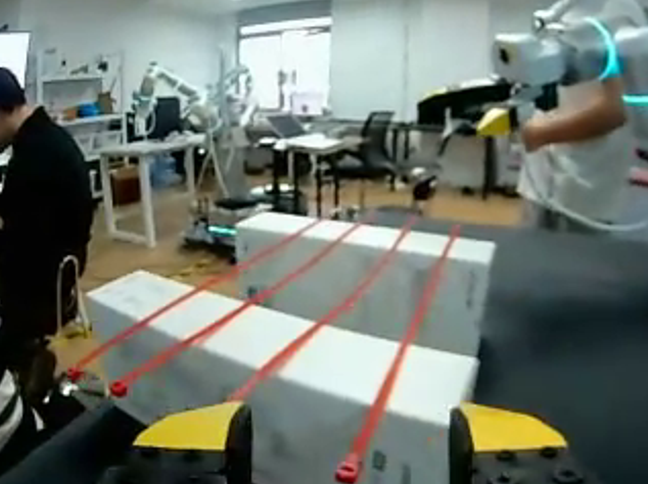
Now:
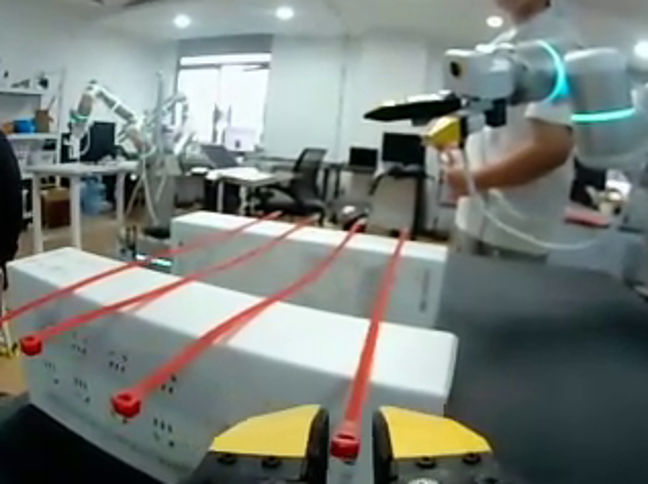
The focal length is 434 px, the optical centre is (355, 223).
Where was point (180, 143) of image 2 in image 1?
[246, 114]
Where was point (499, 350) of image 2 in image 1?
[545, 340]
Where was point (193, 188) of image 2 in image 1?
[262, 156]
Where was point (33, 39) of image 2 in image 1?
[88, 25]
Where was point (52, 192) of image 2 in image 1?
[121, 171]
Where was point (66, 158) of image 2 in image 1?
[133, 136]
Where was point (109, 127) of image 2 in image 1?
[173, 102]
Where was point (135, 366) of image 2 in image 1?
[206, 386]
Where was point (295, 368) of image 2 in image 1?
[332, 398]
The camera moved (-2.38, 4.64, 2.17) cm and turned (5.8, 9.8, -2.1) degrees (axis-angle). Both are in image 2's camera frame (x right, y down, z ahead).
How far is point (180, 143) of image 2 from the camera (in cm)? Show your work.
Match in image 1: (246, 114)
Lens distortion: too large to triangulate
Depth by eye ~ 312.1 cm
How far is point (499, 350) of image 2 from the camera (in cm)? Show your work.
Match in image 1: (545, 340)
Lens distortion: too large to triangulate
Depth by eye ~ 43.8 cm
